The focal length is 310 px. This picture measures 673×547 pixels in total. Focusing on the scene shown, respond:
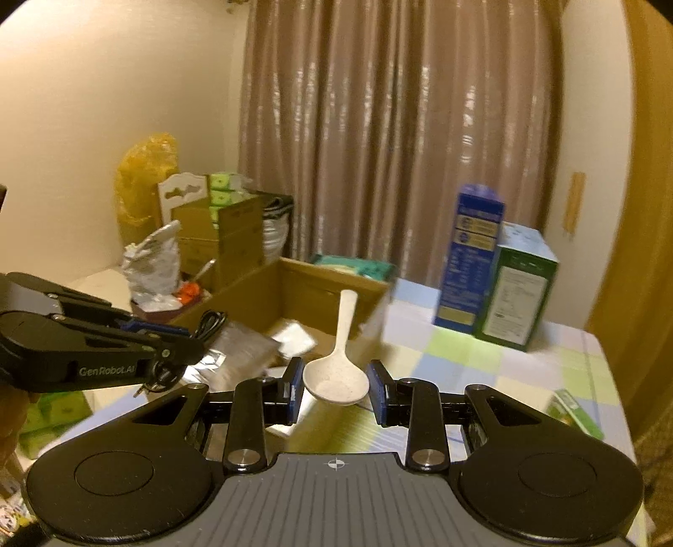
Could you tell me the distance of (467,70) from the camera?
1149 mm

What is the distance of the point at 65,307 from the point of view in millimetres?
141

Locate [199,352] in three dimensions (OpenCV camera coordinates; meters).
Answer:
(-0.096, 0.043, 0.205)

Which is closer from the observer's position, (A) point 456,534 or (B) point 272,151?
(A) point 456,534

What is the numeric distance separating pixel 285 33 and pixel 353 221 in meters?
1.28

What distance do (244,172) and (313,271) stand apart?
163.4 centimetres

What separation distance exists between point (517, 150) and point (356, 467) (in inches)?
61.89

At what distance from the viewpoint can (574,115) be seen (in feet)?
2.75

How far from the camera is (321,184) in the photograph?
169.1cm

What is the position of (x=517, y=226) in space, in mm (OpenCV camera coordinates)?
(455, -162, 684)

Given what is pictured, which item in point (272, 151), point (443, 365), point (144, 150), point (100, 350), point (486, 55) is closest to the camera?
point (100, 350)

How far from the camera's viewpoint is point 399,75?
4.131 ft

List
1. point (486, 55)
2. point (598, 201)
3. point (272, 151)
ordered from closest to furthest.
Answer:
point (598, 201) < point (486, 55) < point (272, 151)

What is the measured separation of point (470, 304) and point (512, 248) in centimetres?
14.5

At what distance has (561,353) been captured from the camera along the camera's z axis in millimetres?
556

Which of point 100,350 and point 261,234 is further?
point 261,234

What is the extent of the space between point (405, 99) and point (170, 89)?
129.9 cm

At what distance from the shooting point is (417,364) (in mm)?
530

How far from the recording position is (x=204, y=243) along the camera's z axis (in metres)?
1.21

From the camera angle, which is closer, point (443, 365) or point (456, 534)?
point (456, 534)

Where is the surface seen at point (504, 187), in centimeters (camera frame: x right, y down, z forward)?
(80.7, -49.5, 128.9)

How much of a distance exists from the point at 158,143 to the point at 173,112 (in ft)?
0.98

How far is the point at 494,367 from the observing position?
520 mm
